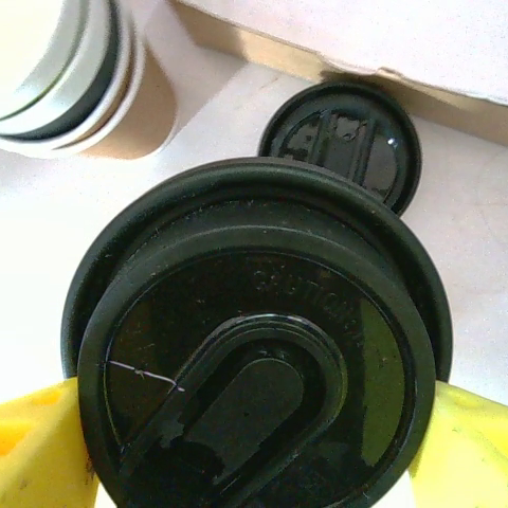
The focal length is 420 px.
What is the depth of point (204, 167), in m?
0.087
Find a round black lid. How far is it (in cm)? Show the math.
Pixel: (345, 127)
Edges: (282, 105), (420, 165)
Apparent size = √((420 − 282)² + (165 − 105)²) = 150 px
Real size ≈ 7.8 cm
Depth = focal length × real size ÷ apparent size = 420 × 7.8 ÷ 150 = 21.8 cm
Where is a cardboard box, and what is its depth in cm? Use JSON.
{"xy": [496, 122], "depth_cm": 21.2}
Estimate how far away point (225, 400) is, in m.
0.082
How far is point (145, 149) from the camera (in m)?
0.249
